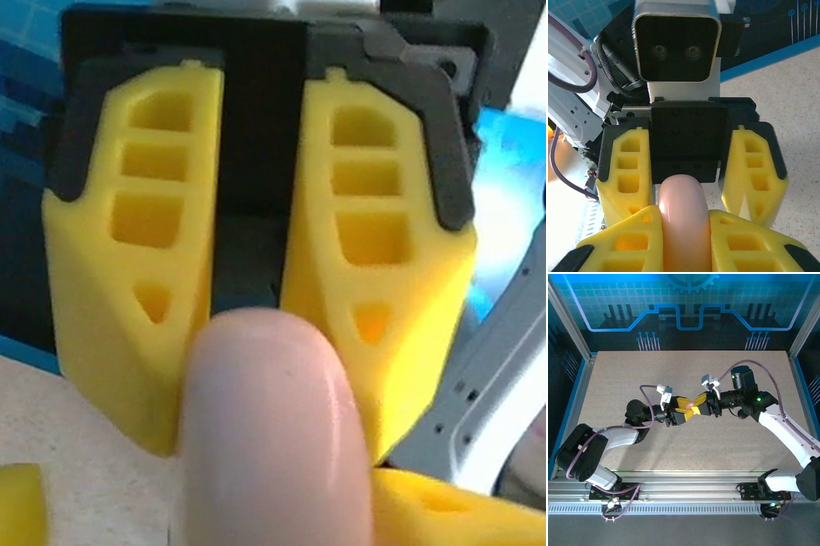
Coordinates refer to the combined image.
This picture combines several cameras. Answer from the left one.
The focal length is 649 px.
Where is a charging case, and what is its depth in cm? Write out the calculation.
Pixel: (271, 480)
Endpoints: (181, 485), (371, 485)
Size in the image = 371 − 181 = 190 px
Real size ≈ 2.1 cm
Depth = focal length × real size ÷ size in the image = 649 × 2.1 ÷ 190 = 7.2 cm
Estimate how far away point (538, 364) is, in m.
0.39
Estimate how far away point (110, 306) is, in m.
0.09
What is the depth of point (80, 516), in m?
0.49
